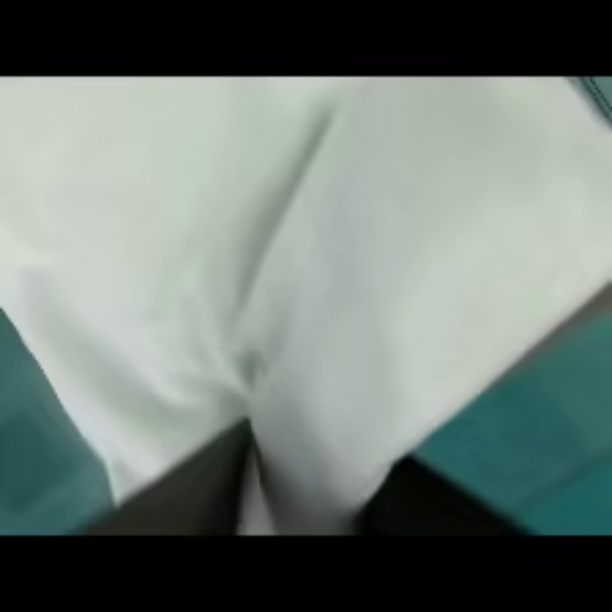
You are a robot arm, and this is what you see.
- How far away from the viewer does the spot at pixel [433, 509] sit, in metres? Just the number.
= 0.112
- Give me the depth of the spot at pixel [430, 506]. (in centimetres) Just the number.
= 11.3
